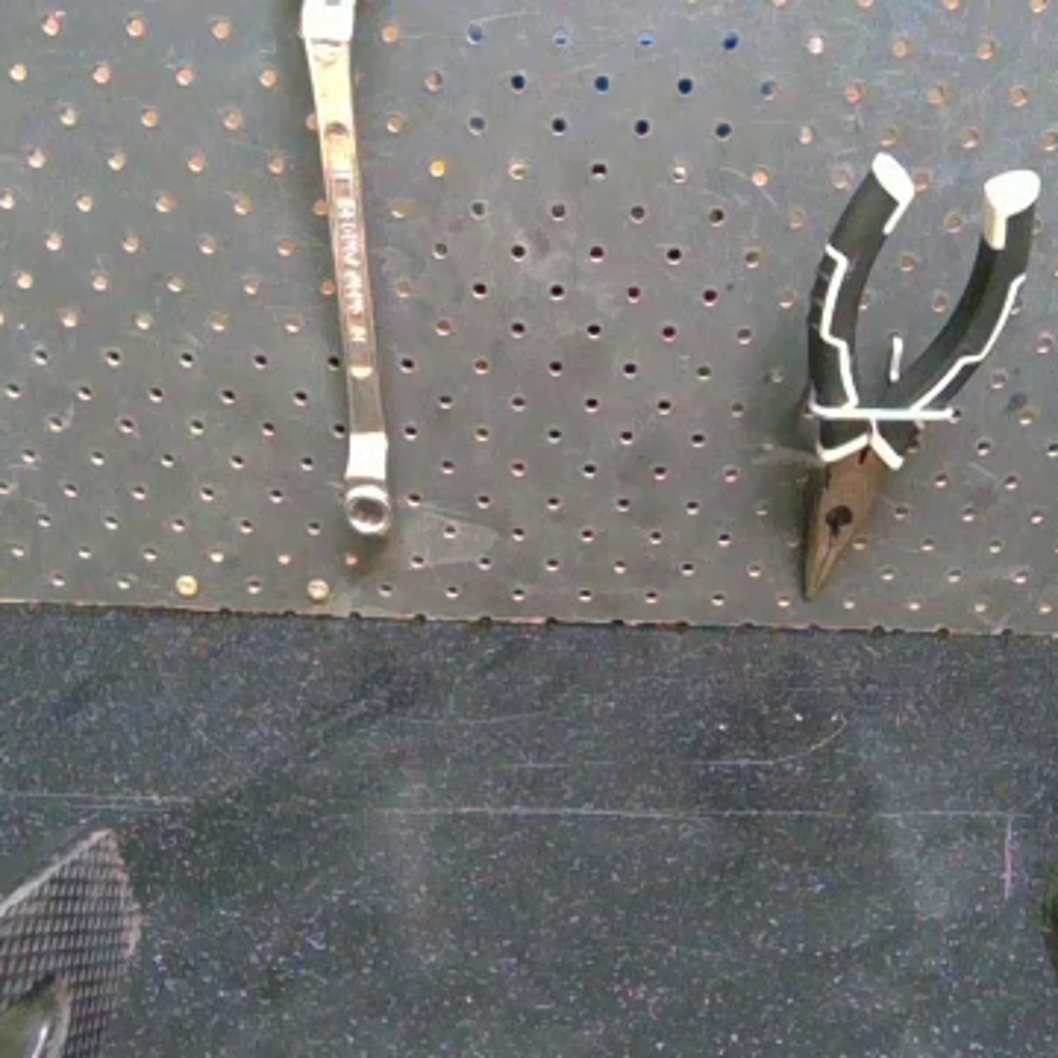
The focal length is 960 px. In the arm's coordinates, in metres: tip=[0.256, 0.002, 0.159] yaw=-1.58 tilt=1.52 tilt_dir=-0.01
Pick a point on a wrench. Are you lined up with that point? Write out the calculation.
Wrench: at (345, 265)
Spot straight below the gripper: below the image
Gap right in the image ≈ -0.086 m
Gap up in the image ≈ 0.234 m
Image right, in the arm's axes = (cos(yaw), sin(yaw)) = (cos(-1.58), sin(-1.58)) = (-0.009, -1.000)
Image up, in the arm's axes = (-sin(yaw), cos(yaw)) = (1.000, -0.009)
Move = gap right × image right + gap up × image up = -0.086 × (-0.009, -1.000) + 0.234 × (1.000, -0.009) = (0.235, 0.084) m
New position = tip + move = (0.256, 0.002) + (0.235, 0.084) = (0.491, 0.086) m
Length of the move = √(0.235² + 0.084²) = 0.250 m
Lined up (within 0.02 m)? 0.250 ≥ 0.02, so no
